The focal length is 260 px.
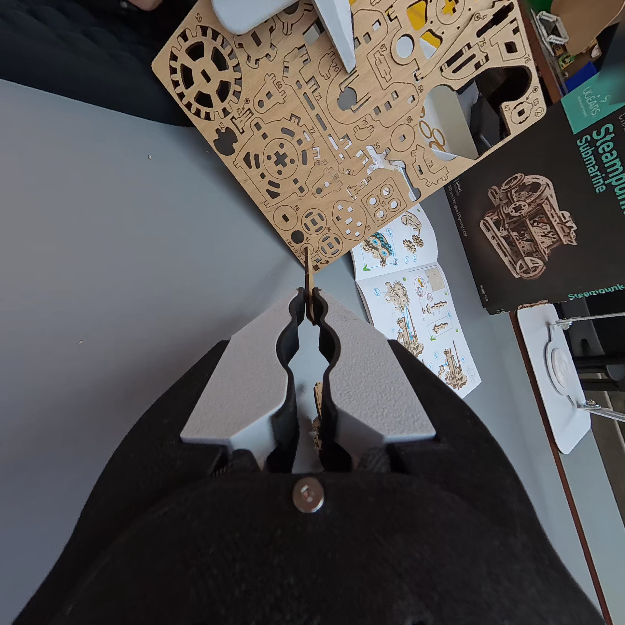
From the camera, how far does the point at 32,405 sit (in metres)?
0.120

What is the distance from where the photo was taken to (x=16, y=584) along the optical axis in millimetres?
106

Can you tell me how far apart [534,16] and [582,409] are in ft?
6.490

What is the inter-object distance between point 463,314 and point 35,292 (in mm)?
378

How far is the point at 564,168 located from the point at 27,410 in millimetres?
458

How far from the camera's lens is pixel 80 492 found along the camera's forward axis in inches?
4.78

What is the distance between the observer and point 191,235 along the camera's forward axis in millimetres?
175

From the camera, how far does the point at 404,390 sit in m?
0.076

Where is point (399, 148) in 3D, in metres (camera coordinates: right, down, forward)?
(0.057, -0.107, 0.171)

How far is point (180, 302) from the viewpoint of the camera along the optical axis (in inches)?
6.37

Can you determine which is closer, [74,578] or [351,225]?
[74,578]

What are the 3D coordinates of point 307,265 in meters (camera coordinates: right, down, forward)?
(-0.004, -0.032, 0.177)

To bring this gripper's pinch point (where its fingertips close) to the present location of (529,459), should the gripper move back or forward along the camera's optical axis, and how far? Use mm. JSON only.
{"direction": "forward", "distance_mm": 176}

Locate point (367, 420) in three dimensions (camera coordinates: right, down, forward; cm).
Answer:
(1.4, 2.8, 6.8)

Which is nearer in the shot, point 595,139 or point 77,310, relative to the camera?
point 77,310

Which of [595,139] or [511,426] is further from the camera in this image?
[511,426]

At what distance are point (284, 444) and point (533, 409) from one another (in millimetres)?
381

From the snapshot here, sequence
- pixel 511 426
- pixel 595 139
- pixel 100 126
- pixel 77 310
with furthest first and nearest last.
pixel 511 426 → pixel 595 139 → pixel 100 126 → pixel 77 310

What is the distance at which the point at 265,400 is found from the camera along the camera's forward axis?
73 mm

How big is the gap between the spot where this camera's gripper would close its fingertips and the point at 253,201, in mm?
101

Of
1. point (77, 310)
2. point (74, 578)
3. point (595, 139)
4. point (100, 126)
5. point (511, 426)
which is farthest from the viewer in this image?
point (511, 426)

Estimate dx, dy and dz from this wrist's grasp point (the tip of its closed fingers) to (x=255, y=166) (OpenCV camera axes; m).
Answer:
(-0.038, -0.088, 0.030)

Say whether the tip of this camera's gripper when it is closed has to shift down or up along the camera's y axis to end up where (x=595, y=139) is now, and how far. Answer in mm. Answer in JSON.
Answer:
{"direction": "up", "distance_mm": 151}

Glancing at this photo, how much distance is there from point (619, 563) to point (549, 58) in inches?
77.88

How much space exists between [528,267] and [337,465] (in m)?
0.308

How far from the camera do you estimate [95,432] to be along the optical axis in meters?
0.129

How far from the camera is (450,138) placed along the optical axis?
15.92 inches
